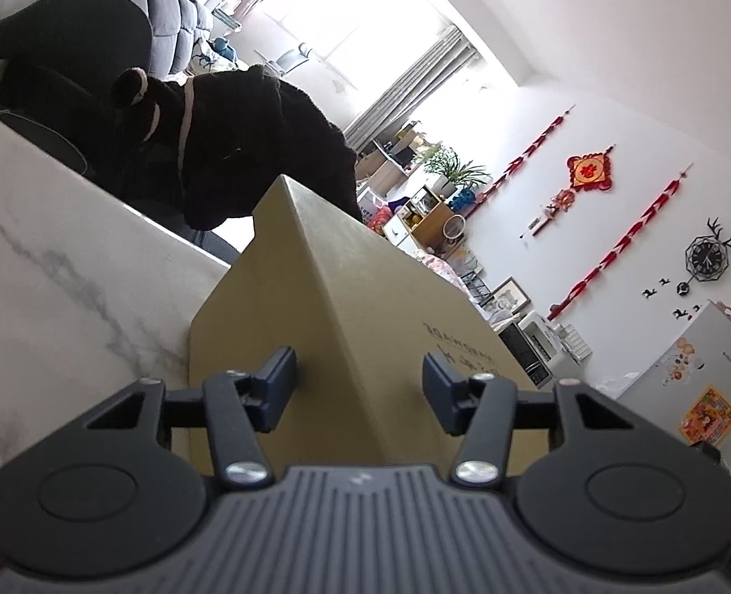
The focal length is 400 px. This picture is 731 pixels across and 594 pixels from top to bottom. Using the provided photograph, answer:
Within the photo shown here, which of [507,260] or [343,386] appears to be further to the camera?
[507,260]

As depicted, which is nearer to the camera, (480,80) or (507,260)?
(507,260)

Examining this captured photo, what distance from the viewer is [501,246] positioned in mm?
2936

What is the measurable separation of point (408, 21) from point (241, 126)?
13.644ft

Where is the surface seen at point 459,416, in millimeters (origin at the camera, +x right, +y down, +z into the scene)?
(27, 35, 108)

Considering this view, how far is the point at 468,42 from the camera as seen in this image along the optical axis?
392.6 cm

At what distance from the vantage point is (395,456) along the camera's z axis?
0.113 meters

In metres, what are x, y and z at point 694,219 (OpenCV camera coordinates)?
(2.059, -0.437, 1.779)

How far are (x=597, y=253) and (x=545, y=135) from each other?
134.1cm

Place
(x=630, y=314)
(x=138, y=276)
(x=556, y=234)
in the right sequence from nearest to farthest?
(x=138, y=276), (x=630, y=314), (x=556, y=234)

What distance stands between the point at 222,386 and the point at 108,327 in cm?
22.4

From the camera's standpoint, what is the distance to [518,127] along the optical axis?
129.16 inches

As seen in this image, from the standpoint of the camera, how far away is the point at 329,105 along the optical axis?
4240 millimetres

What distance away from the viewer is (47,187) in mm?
275

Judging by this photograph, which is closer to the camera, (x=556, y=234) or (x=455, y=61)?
(x=556, y=234)

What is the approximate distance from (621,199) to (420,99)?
9.561ft

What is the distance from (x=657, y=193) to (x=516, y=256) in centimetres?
118.7

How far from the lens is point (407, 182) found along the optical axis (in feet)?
13.265

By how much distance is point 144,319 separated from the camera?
0.291 meters

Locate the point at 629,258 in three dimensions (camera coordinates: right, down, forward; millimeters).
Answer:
(1687, -215, 2091)

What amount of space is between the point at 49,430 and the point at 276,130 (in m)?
0.828

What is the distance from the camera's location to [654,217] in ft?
6.658

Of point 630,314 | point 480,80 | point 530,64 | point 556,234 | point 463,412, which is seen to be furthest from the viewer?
point 480,80
